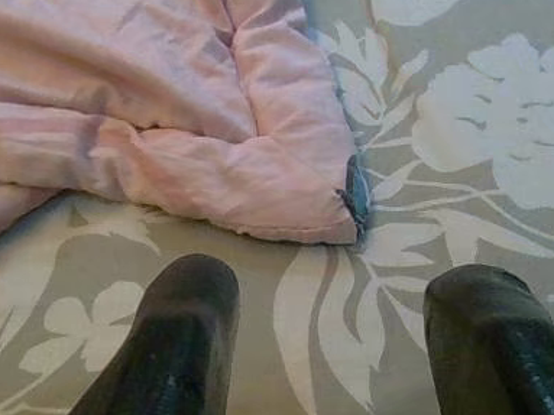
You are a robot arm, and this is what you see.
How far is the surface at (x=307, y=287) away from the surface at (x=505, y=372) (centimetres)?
18.7
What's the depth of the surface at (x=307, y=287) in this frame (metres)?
0.252
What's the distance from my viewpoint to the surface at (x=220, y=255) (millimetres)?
264
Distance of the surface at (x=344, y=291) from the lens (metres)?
0.249
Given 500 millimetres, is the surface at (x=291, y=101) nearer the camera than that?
yes
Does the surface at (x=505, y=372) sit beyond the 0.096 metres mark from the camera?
no
